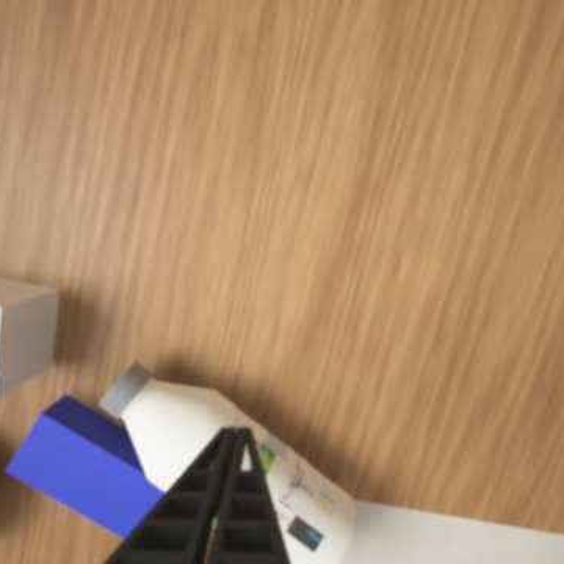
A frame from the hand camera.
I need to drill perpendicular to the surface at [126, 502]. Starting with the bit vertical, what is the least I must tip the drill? 0 degrees
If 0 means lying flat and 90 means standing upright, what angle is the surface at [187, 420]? 50 degrees
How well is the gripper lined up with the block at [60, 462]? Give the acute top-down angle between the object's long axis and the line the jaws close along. 33 degrees
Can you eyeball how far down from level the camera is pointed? 81 degrees
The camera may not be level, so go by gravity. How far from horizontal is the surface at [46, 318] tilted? 90 degrees
